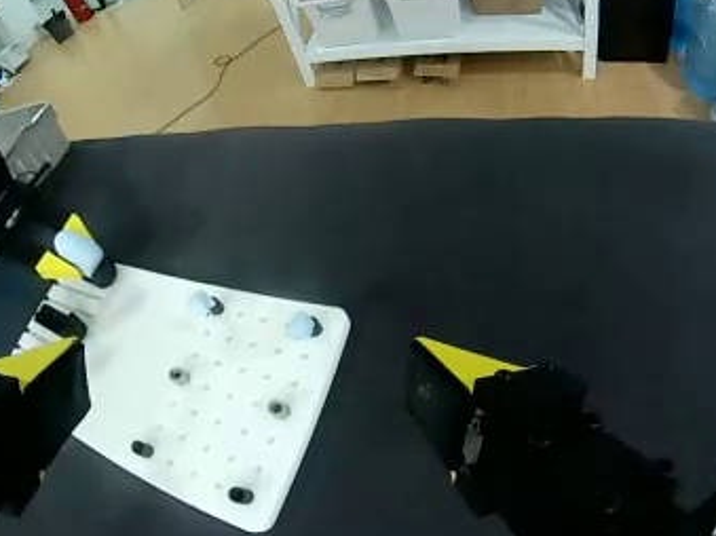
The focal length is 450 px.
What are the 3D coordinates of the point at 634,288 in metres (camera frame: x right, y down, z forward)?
(0.192, 0.022, 0.266)

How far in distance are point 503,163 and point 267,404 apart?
0.832ft

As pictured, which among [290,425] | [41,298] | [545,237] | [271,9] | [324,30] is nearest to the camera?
[290,425]

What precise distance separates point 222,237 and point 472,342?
22.4 cm

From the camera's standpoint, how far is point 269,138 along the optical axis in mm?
430

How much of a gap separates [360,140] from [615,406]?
30.6cm

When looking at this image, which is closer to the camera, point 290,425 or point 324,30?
point 290,425

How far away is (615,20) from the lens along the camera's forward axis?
1.251 metres

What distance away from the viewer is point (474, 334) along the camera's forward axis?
0.923 ft

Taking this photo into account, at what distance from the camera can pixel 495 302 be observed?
28.9 cm

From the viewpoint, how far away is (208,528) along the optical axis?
0.788 feet

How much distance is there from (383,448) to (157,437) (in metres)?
0.152

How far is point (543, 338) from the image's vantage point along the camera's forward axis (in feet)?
0.878

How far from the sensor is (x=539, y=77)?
1464mm

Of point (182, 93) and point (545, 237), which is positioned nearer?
point (545, 237)

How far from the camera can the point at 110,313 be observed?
1.121ft

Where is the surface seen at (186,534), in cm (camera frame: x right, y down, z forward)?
(-9.7, 18.0, 23.9)

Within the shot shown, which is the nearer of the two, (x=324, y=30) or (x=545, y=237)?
(x=545, y=237)

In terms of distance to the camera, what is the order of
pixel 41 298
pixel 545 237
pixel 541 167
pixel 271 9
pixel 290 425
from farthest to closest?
1. pixel 271 9
2. pixel 41 298
3. pixel 541 167
4. pixel 545 237
5. pixel 290 425

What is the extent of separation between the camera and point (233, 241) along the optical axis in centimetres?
36.8

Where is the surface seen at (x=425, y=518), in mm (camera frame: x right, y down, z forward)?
(45, 144, 227)

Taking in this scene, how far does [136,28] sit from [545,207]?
3.440m

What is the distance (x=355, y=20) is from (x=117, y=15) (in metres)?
2.911
